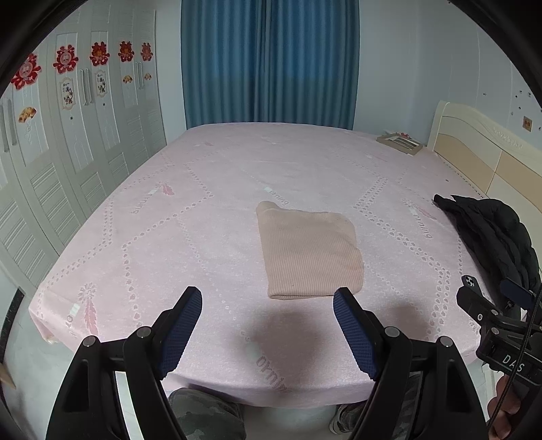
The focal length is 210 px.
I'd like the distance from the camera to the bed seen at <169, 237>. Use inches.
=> Around 21.1 in.
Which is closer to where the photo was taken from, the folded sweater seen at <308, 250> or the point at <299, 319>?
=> The point at <299, 319>.
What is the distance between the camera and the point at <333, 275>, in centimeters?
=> Around 38.4 cm.
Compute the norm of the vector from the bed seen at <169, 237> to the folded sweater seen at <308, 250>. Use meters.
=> Around 0.375 m.
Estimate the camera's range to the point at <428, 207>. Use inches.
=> Around 26.7 in.
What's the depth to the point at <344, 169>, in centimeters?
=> Around 87.7 cm.
